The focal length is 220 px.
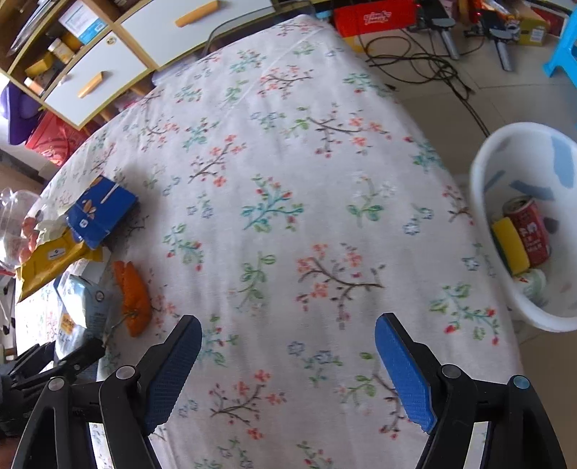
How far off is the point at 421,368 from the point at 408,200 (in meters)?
0.124

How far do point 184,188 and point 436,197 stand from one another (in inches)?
8.16

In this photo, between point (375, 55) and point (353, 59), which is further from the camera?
point (375, 55)

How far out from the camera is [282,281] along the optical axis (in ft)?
0.560

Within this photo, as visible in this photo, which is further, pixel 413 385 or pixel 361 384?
pixel 361 384

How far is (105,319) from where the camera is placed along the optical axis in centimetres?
18.4

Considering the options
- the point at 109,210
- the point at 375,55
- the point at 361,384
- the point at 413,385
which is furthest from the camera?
the point at 375,55

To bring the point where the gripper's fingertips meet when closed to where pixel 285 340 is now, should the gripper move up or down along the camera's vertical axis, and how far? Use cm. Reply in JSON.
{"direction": "down", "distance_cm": 3.4}

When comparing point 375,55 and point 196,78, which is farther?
point 375,55

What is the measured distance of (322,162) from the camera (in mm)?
182

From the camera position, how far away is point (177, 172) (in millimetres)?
211

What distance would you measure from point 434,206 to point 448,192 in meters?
0.017

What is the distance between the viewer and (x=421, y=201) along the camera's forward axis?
15.5 centimetres

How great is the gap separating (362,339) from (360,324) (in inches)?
0.41

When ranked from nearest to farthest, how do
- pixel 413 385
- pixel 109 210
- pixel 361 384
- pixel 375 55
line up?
pixel 413 385
pixel 361 384
pixel 109 210
pixel 375 55

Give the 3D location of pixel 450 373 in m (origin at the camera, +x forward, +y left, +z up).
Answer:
(0.060, -0.056, -0.045)

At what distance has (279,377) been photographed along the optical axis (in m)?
0.155

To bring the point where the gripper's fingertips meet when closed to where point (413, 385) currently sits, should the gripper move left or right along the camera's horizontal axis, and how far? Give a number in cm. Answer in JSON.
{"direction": "right", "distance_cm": 4.2}

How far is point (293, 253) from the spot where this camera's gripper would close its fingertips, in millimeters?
52

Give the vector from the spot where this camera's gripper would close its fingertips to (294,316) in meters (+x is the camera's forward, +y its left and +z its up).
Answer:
(0.035, -0.005, -0.016)

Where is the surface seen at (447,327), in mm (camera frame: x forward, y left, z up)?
(126, -104, -56)

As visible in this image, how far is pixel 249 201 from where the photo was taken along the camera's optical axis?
0.185m

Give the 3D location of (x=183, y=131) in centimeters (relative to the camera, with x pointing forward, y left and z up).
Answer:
(21.9, 10.6, 11.1)

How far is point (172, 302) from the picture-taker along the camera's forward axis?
182 mm

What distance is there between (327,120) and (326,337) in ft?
0.549

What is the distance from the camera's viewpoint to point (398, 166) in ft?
0.548

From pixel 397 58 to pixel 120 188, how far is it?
2.319 ft
